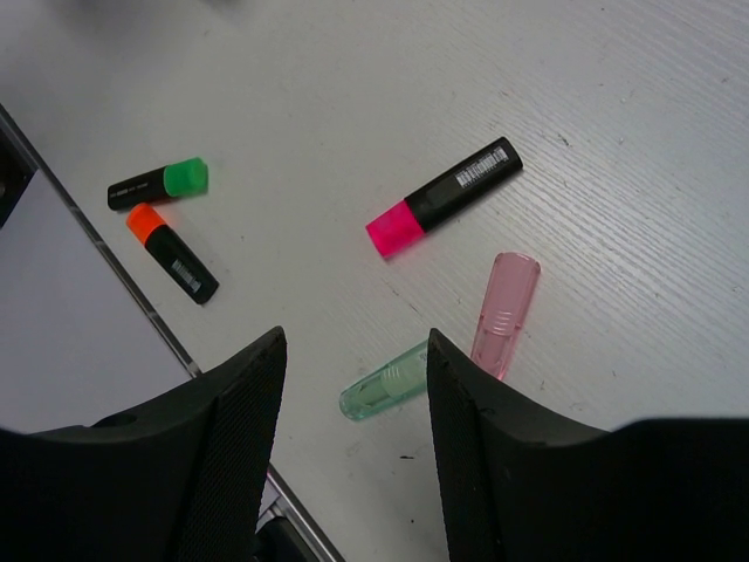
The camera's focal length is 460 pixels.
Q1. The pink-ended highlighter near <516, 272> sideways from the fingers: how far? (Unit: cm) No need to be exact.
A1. 9 to the right

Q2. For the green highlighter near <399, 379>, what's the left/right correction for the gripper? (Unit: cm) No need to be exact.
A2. 2 to the right

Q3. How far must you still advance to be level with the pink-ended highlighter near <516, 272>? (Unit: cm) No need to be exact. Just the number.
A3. 9

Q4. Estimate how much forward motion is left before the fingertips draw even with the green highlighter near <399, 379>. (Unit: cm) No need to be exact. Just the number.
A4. 6

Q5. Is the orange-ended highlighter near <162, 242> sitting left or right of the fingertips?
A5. left

